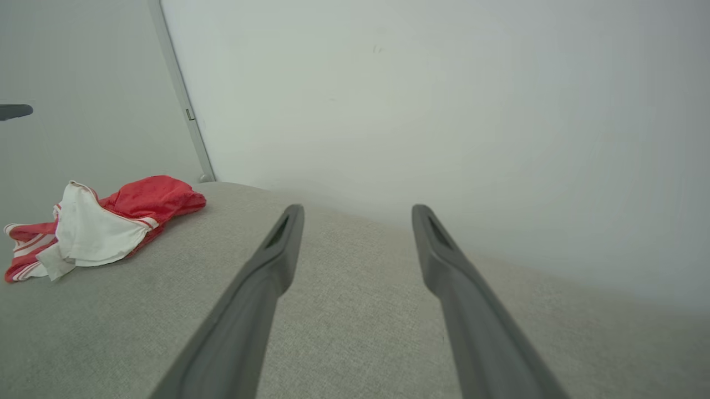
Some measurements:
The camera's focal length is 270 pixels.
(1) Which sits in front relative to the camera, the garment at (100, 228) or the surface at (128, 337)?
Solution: That's the surface at (128, 337).
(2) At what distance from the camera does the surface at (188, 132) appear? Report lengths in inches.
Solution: I'd estimate 34.6 in.
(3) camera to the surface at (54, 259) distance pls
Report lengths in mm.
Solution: The camera is 335 mm from the surface at (54, 259).
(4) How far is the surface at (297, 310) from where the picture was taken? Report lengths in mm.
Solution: Close to 273 mm.
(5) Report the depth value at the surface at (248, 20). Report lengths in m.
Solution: The depth is 0.610 m.
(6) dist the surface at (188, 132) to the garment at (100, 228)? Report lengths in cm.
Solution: roughly 59.9 cm
